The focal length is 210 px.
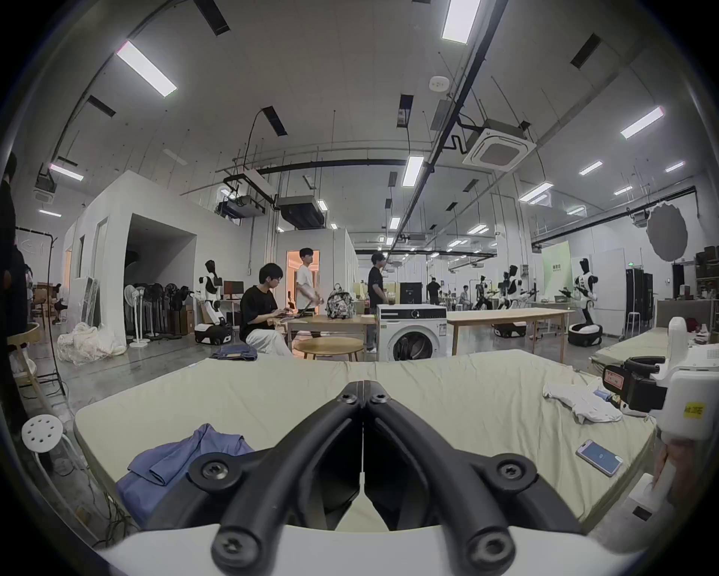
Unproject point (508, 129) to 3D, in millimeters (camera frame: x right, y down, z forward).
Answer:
(2286, -2456, 2135)

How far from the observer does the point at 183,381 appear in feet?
2.147

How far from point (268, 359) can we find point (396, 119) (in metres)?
5.708

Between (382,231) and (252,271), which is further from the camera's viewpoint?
(382,231)

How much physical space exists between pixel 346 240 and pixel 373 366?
6147 millimetres

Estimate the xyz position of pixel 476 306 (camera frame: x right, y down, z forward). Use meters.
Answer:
(3.939, 0.600, 6.490)

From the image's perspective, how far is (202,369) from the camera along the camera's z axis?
0.814 m

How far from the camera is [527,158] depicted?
15.304 ft

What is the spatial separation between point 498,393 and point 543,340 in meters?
4.061

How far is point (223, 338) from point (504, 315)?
423.7cm

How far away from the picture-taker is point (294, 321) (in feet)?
6.114

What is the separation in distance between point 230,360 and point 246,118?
566.2 cm

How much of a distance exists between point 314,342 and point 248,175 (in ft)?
12.283

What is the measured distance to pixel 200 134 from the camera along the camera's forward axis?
12.124ft

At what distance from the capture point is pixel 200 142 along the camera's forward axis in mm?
4032

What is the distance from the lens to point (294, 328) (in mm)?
1864

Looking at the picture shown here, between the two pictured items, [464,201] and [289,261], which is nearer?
[289,261]

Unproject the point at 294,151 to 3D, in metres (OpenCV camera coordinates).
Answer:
(-1.945, -4.103, 5.363)

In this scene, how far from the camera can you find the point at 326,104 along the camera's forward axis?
12.059 feet

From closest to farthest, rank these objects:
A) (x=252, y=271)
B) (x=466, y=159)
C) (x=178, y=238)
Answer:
(x=466, y=159), (x=178, y=238), (x=252, y=271)

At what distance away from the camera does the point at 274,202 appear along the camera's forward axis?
224.72 inches

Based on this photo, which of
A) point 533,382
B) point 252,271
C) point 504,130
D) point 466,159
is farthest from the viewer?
point 252,271

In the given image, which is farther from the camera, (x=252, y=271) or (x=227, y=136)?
(x=252, y=271)
